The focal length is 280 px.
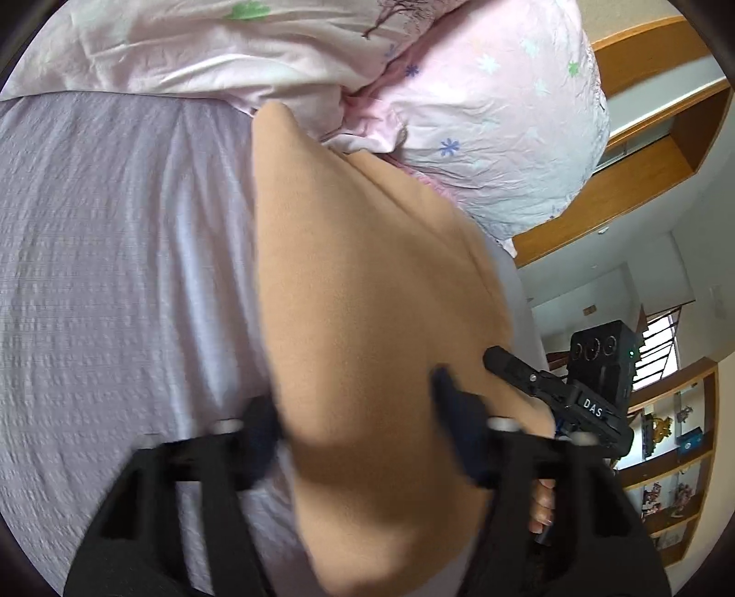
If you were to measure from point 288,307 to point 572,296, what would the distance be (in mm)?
4030

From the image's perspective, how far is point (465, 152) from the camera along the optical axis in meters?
0.267

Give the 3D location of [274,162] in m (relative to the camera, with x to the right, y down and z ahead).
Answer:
(-0.044, -0.066, 0.121)

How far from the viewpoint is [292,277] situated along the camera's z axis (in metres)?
0.105

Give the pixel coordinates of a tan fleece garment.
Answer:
(367, 285)

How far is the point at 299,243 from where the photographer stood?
0.109 m

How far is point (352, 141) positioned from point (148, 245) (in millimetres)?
195

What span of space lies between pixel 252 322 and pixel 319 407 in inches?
2.01

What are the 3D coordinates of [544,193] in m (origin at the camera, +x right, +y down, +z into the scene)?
(0.269, -0.160, 0.348)

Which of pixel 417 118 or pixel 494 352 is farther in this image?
pixel 417 118

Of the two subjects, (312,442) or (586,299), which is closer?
(312,442)

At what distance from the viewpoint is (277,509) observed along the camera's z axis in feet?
0.293

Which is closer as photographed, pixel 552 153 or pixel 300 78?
pixel 300 78

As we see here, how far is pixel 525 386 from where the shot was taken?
0.179 m

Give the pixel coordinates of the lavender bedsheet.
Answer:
[115, 252]

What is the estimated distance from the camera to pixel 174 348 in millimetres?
88

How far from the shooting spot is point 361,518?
0.253 ft

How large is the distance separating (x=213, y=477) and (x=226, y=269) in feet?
0.295

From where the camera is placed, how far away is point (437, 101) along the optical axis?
0.212 m
